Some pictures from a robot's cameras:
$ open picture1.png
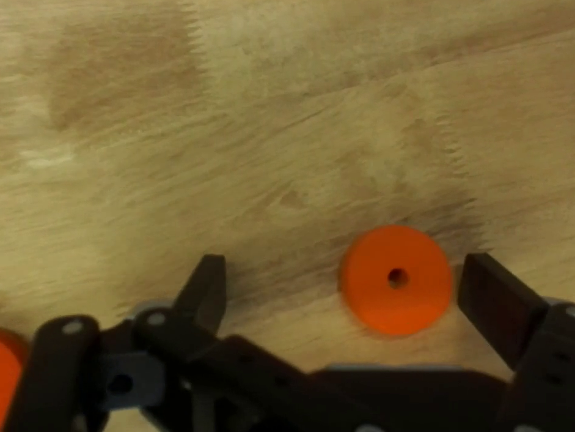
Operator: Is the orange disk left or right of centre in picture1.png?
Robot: right
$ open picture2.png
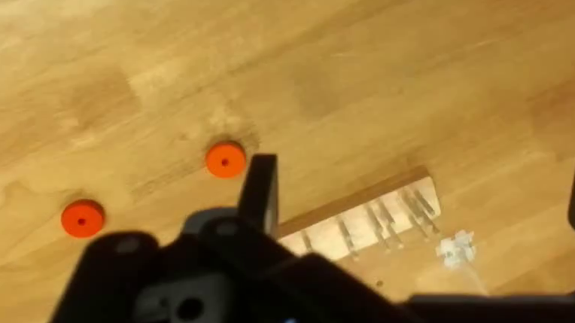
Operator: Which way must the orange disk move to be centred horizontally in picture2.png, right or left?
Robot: right
